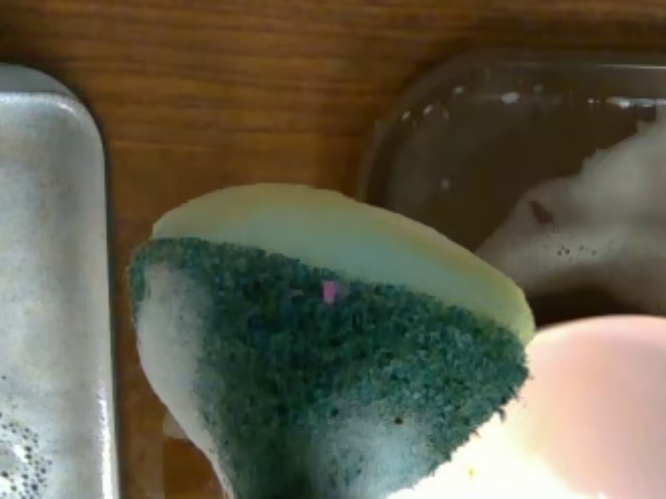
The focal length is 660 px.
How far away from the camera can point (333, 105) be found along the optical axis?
0.23m

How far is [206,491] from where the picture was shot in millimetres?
250

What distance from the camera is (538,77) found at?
0.744 ft

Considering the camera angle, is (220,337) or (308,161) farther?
(308,161)

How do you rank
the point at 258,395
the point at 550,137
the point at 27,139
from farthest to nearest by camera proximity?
the point at 550,137, the point at 27,139, the point at 258,395

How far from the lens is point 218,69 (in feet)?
0.71

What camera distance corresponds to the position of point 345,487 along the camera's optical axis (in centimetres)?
7.6

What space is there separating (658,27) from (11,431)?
0.892 feet

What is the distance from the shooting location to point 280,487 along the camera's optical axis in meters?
0.07

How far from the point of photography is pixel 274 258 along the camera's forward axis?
75 millimetres

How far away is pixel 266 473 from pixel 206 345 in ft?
0.06

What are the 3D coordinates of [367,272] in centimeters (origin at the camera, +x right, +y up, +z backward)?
(0.4, -0.3, -7.6)

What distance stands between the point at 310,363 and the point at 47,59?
180mm

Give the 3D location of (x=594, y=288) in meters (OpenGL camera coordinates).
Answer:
(0.097, -0.015, -0.247)

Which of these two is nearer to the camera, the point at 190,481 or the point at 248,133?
the point at 248,133

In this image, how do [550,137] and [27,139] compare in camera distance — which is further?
[550,137]

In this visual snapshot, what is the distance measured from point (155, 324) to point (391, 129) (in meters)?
0.16

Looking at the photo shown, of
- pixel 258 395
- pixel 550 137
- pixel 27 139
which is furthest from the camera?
pixel 550 137

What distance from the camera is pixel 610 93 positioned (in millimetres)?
231

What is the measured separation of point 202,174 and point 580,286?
144 millimetres

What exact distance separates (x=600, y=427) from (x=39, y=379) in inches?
8.42

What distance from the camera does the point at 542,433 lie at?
255 mm

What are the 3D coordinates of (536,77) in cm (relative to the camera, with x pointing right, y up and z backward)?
(6.9, 5.8, -22.7)
